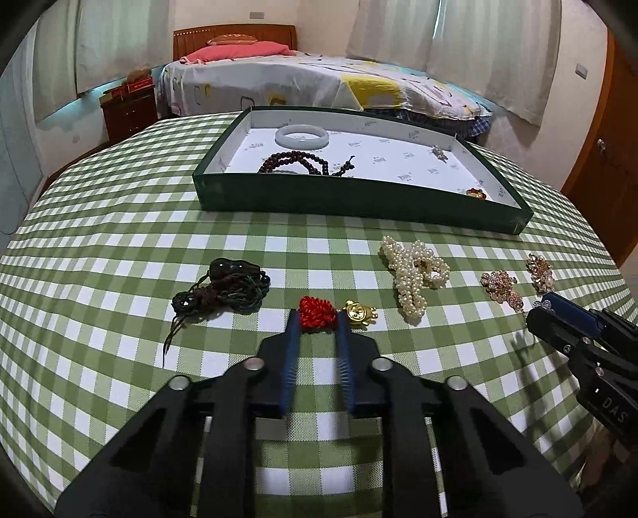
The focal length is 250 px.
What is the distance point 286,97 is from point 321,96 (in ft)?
0.447

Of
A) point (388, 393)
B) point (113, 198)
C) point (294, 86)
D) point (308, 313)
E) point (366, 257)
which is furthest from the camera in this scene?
point (294, 86)

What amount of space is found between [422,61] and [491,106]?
599 mm

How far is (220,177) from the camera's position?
158 millimetres

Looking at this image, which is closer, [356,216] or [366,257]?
[366,257]

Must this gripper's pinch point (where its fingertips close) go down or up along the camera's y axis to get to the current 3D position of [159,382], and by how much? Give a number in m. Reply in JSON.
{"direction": "down", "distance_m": 0.030}

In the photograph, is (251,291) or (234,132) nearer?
(251,291)

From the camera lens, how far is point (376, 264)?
16.4 cm

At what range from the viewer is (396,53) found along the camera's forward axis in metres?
1.325

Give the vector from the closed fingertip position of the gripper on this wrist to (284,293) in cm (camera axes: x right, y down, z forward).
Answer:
(-2.0, -1.4, 1.1)

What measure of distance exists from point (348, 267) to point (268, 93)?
0.685 meters

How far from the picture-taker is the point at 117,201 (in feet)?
0.615

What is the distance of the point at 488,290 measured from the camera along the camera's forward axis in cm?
15.5

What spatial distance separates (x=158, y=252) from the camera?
151mm

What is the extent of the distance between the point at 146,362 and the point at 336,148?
28.6 centimetres

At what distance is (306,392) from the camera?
0.105 meters

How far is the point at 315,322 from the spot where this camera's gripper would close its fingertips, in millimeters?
6

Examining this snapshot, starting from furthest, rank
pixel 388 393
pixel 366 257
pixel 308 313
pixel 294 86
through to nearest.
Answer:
pixel 294 86 > pixel 366 257 > pixel 308 313 > pixel 388 393

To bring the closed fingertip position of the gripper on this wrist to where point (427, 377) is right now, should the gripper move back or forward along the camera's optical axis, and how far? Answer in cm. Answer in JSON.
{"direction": "back", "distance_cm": 1.8}

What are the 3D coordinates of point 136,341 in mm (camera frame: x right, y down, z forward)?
(-105, 48, 106)

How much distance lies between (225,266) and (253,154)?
0.174 meters

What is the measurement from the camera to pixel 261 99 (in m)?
0.636

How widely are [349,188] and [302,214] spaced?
0.042 meters

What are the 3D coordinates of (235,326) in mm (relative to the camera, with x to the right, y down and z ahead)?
(-45, 37, 124)

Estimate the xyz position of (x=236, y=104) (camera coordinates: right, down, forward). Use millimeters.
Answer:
(-304, -560, 739)

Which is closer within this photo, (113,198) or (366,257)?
(366,257)

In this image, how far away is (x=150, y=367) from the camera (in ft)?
0.324
